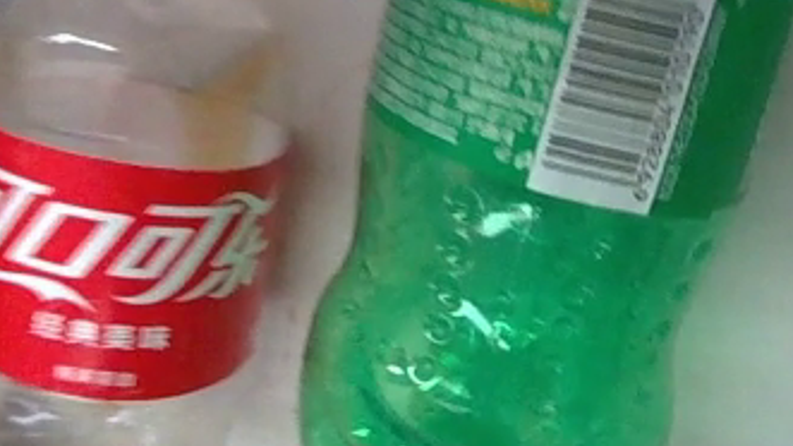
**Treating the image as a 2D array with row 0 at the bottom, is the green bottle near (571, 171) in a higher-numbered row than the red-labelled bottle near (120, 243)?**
yes

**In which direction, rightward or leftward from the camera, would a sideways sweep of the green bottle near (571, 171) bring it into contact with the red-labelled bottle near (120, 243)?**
leftward

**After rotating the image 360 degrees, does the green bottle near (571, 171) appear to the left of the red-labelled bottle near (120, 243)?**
no

